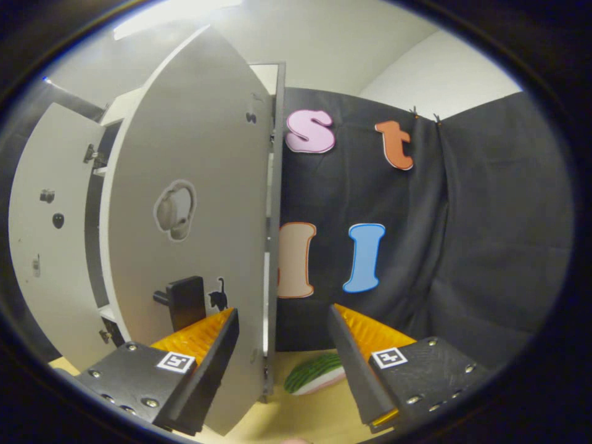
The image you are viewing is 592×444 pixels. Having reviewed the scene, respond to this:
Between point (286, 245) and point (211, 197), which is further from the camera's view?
point (286, 245)

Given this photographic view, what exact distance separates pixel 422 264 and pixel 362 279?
32.3cm

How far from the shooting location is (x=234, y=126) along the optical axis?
20.7 cm

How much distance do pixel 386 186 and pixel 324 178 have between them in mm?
268

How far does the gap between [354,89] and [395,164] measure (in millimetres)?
1858

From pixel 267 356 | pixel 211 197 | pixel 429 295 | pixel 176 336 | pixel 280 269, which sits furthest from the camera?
pixel 429 295

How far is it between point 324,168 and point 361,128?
29.1 cm

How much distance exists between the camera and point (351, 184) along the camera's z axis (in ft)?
2.33

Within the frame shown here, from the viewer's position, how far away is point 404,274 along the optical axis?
737 millimetres

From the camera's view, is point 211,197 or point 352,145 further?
point 352,145

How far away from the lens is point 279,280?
0.67 metres

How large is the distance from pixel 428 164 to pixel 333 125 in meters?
0.50

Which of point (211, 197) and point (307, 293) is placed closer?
point (211, 197)

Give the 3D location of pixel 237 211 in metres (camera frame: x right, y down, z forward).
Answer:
(-0.071, -0.015, 0.230)

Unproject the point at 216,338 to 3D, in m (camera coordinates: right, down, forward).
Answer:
(-0.044, 0.076, 0.089)

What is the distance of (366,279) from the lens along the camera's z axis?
0.73 metres

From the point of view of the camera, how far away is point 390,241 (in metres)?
0.74

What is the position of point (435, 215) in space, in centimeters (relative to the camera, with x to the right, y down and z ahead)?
(64.0, -3.8, 74.7)

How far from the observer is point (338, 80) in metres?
1.65

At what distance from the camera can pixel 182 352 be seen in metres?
0.07

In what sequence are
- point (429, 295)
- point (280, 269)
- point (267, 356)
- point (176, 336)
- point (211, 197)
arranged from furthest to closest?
point (429, 295)
point (280, 269)
point (267, 356)
point (211, 197)
point (176, 336)

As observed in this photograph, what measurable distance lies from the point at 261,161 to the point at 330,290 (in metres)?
0.61

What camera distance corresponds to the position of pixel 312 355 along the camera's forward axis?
28.01 inches
